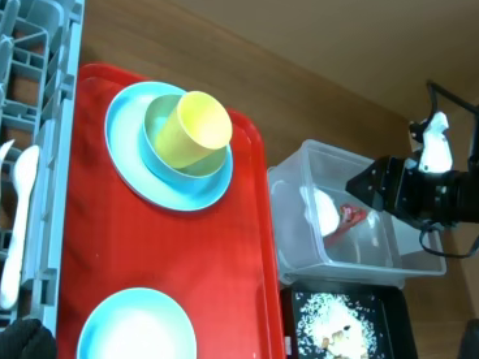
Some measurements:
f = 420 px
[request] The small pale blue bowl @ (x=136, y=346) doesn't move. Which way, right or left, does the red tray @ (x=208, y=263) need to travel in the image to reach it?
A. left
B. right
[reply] A
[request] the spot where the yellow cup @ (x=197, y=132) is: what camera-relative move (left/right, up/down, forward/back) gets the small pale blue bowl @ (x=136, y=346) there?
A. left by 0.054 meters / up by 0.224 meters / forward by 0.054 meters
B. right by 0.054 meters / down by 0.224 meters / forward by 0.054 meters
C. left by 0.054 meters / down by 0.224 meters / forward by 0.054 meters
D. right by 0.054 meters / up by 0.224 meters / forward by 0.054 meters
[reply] D
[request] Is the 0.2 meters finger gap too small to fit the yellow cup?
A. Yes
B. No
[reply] B
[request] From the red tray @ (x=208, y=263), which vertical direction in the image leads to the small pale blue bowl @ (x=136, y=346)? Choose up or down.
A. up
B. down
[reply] B
